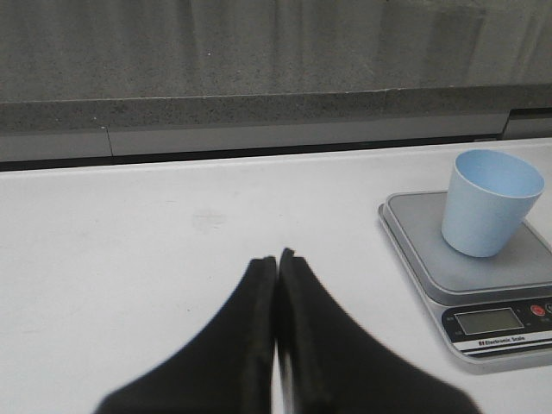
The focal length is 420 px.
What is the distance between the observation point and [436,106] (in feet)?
1.995

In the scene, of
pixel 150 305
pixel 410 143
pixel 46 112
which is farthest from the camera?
pixel 410 143

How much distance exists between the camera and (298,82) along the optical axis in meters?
0.577

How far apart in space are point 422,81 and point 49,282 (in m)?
0.518

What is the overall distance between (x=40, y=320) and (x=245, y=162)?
1.017ft

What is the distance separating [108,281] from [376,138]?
16.65 inches

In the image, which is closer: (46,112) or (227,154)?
(46,112)

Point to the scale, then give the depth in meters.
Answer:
[423,260], 0.403 meters

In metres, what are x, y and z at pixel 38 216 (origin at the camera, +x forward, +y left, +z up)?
(0.487, 0.272, -0.032)

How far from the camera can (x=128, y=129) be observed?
558 millimetres

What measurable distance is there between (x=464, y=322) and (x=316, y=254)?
15.3cm

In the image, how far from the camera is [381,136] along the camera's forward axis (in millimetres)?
641

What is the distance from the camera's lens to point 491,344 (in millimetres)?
348

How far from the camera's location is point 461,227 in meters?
0.391

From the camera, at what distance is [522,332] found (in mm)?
359

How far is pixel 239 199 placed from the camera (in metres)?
0.522

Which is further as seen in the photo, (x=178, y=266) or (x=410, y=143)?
(x=410, y=143)

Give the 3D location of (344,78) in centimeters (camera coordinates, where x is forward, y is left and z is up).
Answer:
(58.7, -9.4, 15.1)
